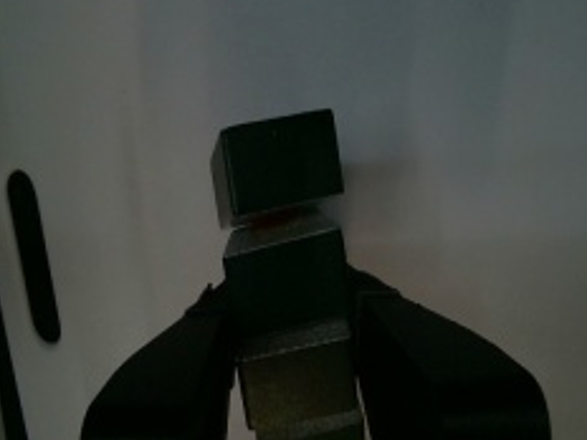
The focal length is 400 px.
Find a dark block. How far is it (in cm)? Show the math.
Location: (282, 175)
Opposite edges: (225, 177), (337, 157)
Apparent size = sqrt((337 - 225)^2 + (177 - 157)^2) = 114 px
Actual size: about 3.2 cm
Depth = focal length * actual size / apparent size = 400 * 3.2 / 114 = 11.2 cm
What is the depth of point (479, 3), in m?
0.158
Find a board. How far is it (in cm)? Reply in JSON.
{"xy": [373, 24], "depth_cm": 16.8}
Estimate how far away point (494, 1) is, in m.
0.157
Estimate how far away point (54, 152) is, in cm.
21.1
